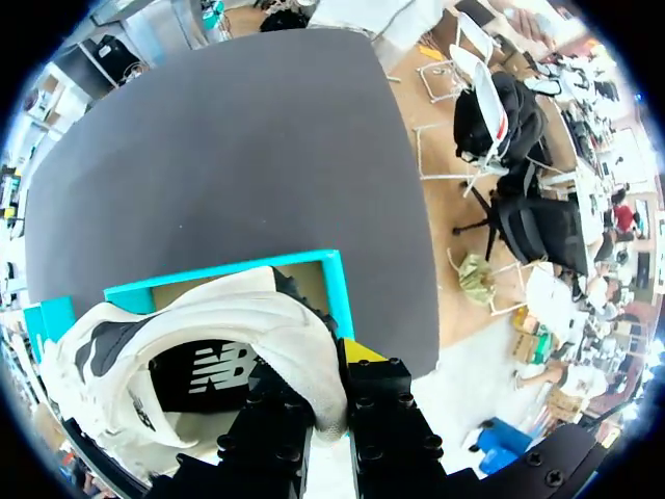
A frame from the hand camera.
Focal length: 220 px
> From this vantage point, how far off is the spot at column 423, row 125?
Approx. 1265 mm
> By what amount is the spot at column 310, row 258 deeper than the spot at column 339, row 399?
Approx. 176 mm
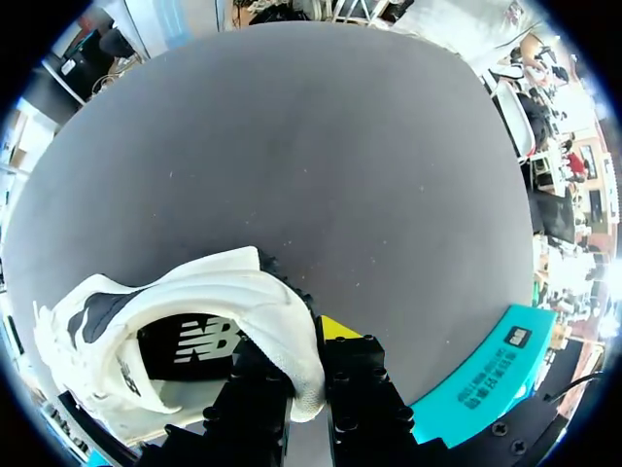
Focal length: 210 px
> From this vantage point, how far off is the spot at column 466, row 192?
Approx. 239 mm
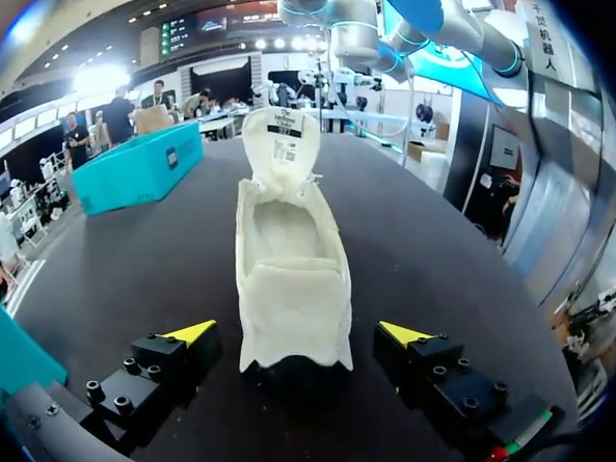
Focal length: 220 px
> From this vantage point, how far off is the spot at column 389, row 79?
Approx. 3557 mm
